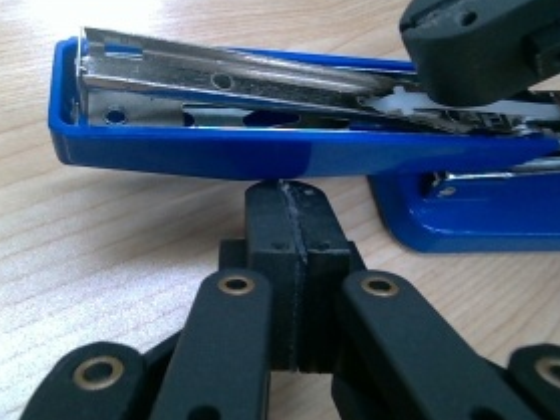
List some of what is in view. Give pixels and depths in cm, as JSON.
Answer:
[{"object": "opened blue stapler", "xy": [213, 151], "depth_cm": 7.8}]

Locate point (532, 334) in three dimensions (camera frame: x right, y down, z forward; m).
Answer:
(0.066, 0.033, 0.121)

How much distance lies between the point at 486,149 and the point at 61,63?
9.2 centimetres

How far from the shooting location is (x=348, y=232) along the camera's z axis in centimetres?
12.1

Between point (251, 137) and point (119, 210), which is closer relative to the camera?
point (251, 137)

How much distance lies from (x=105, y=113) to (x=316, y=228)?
42 millimetres

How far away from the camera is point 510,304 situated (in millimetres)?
123

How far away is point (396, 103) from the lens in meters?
0.10

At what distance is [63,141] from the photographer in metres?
0.07

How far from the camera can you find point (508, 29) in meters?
0.08

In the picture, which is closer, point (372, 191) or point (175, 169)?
point (175, 169)

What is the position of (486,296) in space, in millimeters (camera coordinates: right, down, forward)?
(55, 23, 123)

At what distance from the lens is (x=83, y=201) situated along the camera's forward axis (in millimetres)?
105

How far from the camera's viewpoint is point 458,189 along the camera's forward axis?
0.12 metres

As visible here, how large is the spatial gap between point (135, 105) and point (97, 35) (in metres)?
0.01

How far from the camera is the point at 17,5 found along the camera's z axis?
0.13 metres

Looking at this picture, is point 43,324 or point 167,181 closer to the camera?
point 43,324
